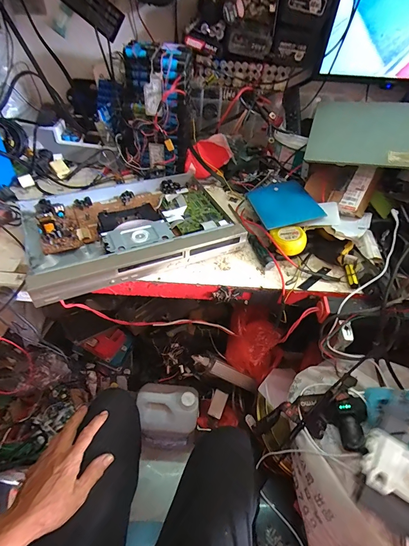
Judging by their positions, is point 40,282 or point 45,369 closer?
point 40,282

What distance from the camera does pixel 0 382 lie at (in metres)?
0.830

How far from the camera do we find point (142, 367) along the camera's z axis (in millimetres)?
1112

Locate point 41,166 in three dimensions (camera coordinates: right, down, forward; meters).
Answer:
(-0.420, -0.274, 0.777)

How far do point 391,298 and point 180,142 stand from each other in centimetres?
58.1

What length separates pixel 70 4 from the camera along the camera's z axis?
2.370 feet

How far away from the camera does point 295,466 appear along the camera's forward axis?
2.062 ft

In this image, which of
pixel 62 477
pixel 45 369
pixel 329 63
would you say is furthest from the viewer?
pixel 45 369

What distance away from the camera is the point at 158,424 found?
83.2cm

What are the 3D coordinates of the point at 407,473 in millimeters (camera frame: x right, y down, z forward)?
(275, 272, 409)

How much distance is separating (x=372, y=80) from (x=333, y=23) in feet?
0.648

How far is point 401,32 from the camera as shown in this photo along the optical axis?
717 mm

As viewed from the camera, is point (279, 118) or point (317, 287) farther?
point (279, 118)

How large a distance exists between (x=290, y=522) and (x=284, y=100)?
1016mm

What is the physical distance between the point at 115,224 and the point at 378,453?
60.0 cm

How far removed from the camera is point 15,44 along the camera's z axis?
75.1cm

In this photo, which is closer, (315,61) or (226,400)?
(315,61)

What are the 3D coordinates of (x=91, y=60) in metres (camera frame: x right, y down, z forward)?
(-0.296, -0.557, 0.789)

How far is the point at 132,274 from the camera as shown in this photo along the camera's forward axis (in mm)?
567

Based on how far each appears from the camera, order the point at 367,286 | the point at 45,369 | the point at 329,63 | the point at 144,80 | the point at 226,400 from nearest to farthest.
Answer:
1. the point at 367,286
2. the point at 144,80
3. the point at 329,63
4. the point at 226,400
5. the point at 45,369

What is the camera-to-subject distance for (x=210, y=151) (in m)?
0.843

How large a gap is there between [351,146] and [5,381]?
1058mm

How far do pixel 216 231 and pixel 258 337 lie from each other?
0.307 meters
